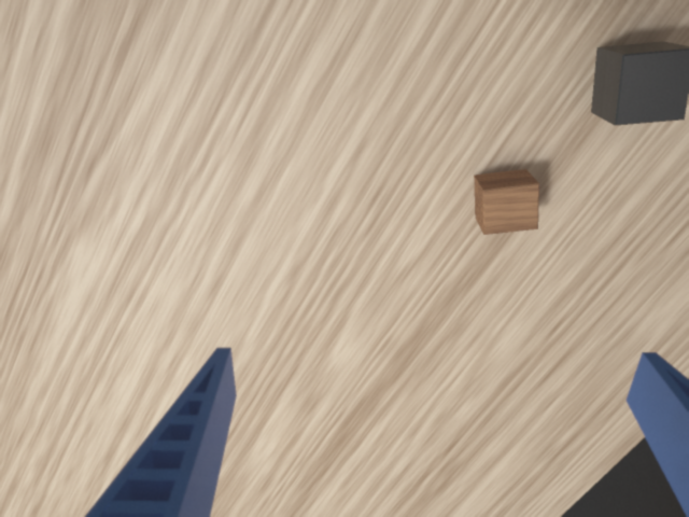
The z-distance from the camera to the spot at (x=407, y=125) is 38 cm.
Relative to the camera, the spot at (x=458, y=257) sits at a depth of 42 cm.
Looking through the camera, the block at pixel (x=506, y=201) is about 37 cm away.
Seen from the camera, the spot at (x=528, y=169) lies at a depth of 39 cm.
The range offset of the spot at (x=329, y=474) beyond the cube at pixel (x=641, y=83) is 19 cm.
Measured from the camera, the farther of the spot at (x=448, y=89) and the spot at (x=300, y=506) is the spot at (x=300, y=506).
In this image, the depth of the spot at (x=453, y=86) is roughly 37 cm.
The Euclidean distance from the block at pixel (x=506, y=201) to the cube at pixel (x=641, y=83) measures 10 cm.
